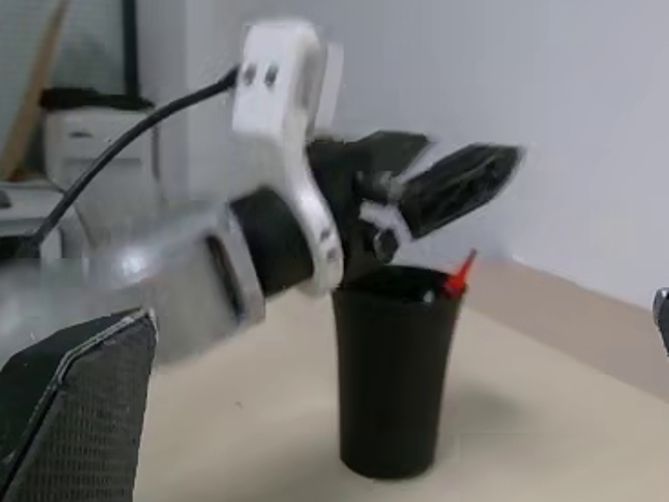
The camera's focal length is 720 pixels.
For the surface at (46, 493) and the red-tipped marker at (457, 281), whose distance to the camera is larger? The red-tipped marker at (457, 281)
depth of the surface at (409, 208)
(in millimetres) About 345 millimetres
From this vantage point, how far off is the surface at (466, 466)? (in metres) About 0.437 metres
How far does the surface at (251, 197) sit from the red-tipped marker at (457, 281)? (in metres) About 0.145 metres
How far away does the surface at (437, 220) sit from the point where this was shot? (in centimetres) About 36.4 centimetres
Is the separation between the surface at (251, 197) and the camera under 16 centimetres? No
